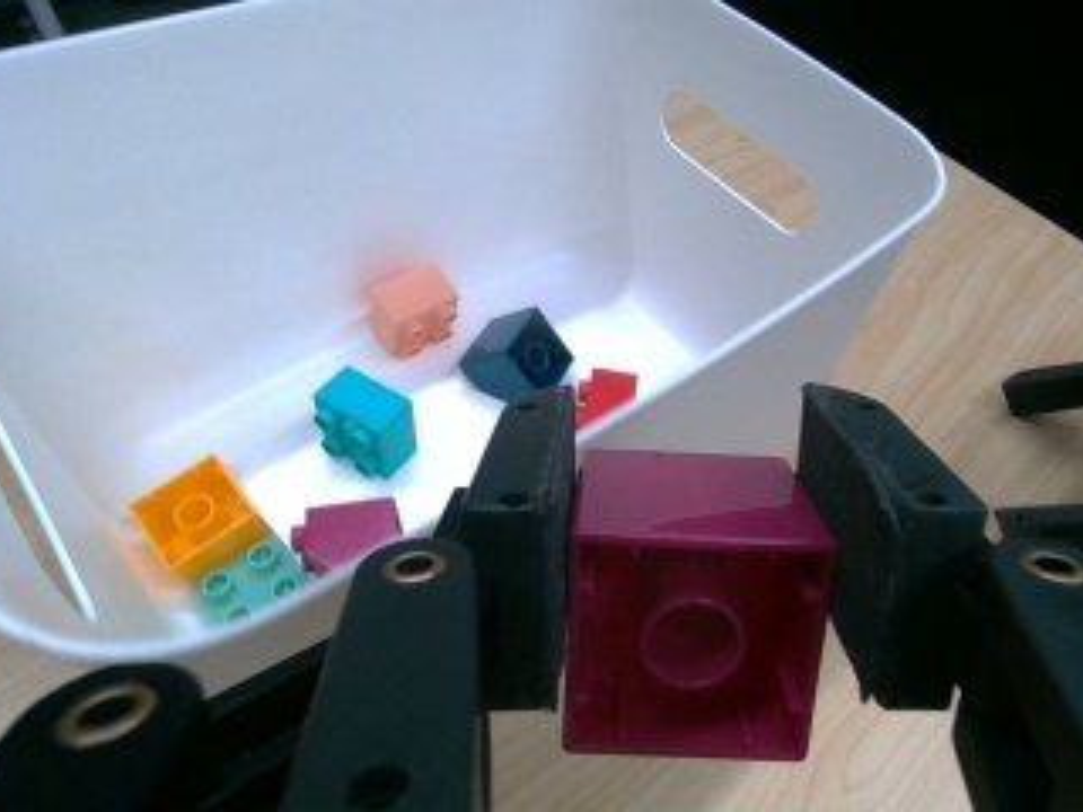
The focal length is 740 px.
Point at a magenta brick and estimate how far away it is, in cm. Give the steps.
Location: (350, 529)
Endpoints: (296, 547), (396, 514)
Size in the image = sqrt((396 - 296)^2 + (547 - 514)^2) = 105 px
Actual size: about 3.4 cm
Distance = focal length * actual size / size in the image = 740 * 3.4 / 105 = 24.0 cm
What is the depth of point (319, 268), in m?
0.296
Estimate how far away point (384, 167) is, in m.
0.286
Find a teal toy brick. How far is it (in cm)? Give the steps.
Location: (363, 414)
Endpoints: (315, 395), (415, 453)
Size in the image = sqrt((415 - 315)^2 + (453 - 395)^2) = 116 px
Actual size: about 4.3 cm
Distance = focal length * actual size / size in the image = 740 * 4.3 / 116 = 27.4 cm
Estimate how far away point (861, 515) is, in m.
0.081
